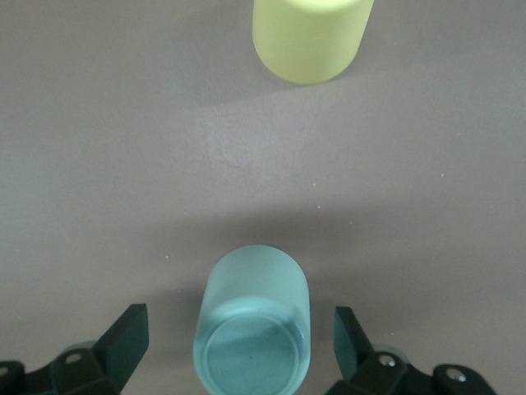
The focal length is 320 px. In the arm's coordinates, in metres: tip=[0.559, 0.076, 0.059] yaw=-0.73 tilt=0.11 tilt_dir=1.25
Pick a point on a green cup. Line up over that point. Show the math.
Green cup: at (253, 325)
Spot straight below the gripper: (244, 314)
Error right in the picture ≈ 0.007 m
Error up in the picture ≈ 0.003 m
Picture right, in the arm's axes = (cos(yaw), sin(yaw)) = (cos(-0.73), sin(-0.73)) = (0.745, -0.667)
Picture up, in the arm's axes = (-sin(yaw), cos(yaw)) = (0.667, 0.745)
Move = error right × picture right + error up × picture up = 0.007 × (0.745, -0.667) + 0.003 × (0.667, 0.745) = (0.007, -0.002) m
Target = tip + move = (0.559, 0.076) + (0.007, -0.002) = (0.566, 0.074) m
Length of the move = √(0.007² + (-0.002)²) = 0.007 m
Lined up to begin with (within 0.02 m)? 0.007 < 0.02, so yes
